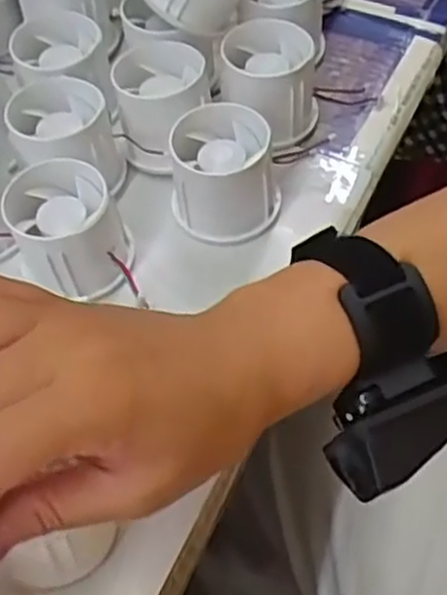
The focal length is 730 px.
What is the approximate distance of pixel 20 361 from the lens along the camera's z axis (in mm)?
232

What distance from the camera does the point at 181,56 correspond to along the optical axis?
0.402 m

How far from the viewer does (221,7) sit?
0.403m

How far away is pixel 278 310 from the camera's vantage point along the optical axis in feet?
0.885

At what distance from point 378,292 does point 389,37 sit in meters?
0.260

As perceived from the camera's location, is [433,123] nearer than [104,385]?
No

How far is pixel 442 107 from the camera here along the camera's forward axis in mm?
736

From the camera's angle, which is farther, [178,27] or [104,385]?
[178,27]

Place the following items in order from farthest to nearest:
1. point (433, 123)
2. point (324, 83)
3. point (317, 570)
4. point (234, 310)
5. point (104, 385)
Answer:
1. point (433, 123)
2. point (317, 570)
3. point (324, 83)
4. point (234, 310)
5. point (104, 385)

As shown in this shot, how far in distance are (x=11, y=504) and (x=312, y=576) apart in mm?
318

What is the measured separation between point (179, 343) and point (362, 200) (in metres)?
0.190

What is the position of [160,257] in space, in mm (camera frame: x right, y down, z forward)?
(-33, -21, 385)

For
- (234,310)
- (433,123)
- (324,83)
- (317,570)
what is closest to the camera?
(234,310)

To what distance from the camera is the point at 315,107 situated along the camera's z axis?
16.88 inches

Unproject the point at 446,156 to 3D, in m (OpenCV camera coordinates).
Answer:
(0.243, -0.153, 0.782)

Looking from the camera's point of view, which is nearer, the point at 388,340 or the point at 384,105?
the point at 388,340

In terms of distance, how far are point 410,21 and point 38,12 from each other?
23.7 centimetres

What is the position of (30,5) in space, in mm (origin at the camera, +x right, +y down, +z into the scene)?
(-114, -174, 435)

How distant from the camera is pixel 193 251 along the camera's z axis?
0.384 m

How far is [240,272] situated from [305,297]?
111 millimetres

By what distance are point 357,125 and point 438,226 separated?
0.136m

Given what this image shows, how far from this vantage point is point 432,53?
1.515 feet

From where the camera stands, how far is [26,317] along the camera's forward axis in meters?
0.243
